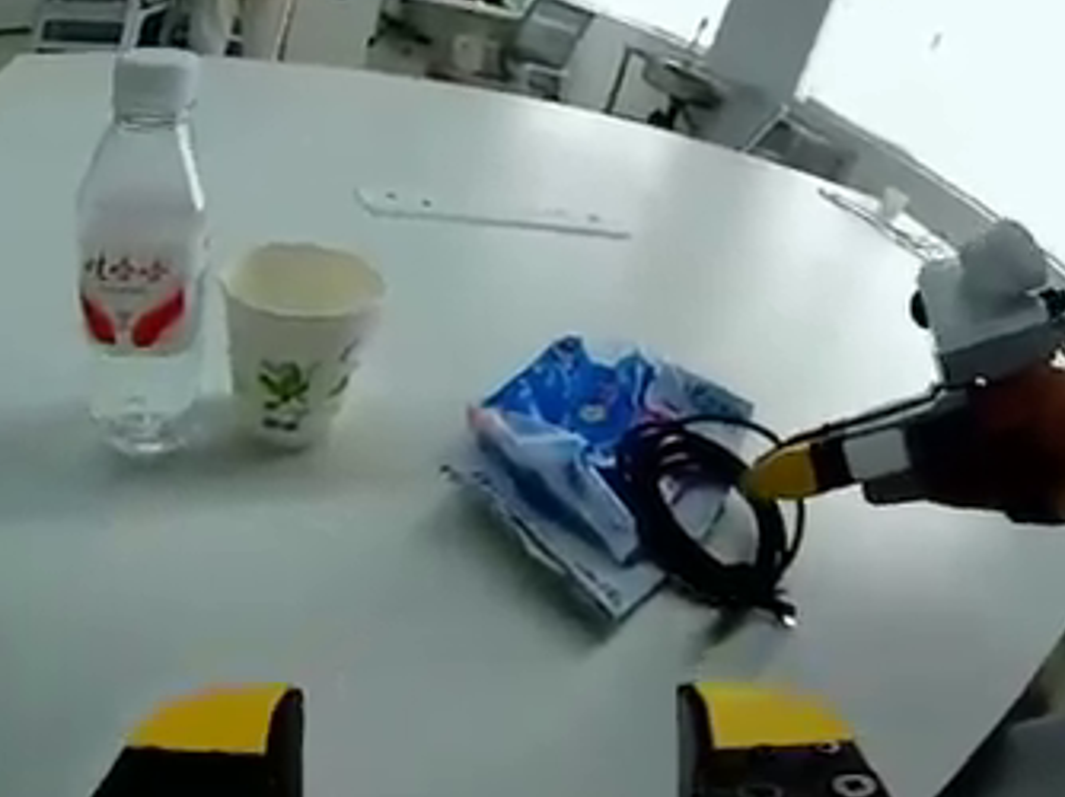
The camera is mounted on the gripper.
**Would the horizontal pixel coordinate of the centre be smaller than that of the bottle at (141,224)?**
no

**For someone behind the camera facing the same way, is the paper cup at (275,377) on their left-hand side?**
yes

**Which of the bottle at (141,224) or the paper cup would a wiper moving downward from the image's top border reach sooner?**
the bottle

**If the image is split into two equal columns numbered 0 and 1 from the right, which holds the bottle at (141,224), column 0 or column 1?**
column 1

